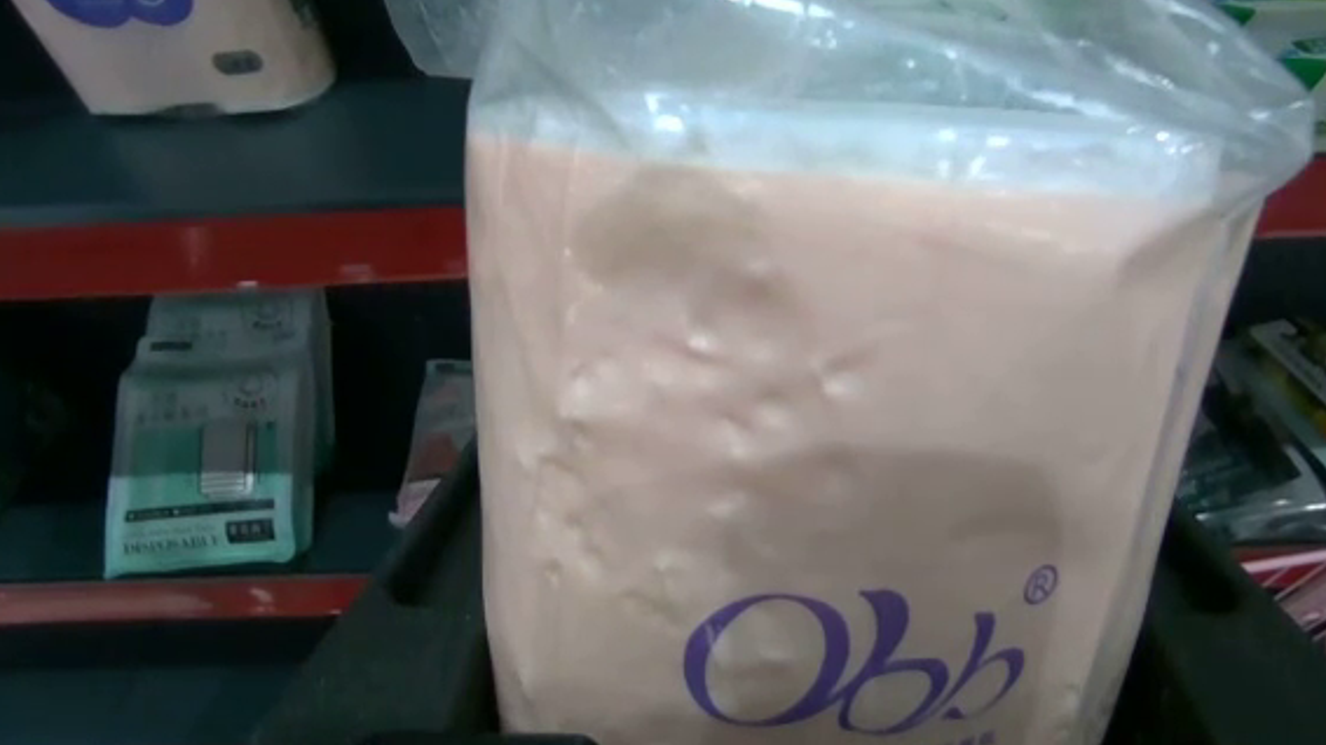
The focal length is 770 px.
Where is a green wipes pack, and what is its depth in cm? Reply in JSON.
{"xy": [212, 472], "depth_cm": 74.5}
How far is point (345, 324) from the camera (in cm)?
86.7
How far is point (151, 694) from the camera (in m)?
1.114
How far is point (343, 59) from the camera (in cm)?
50.9
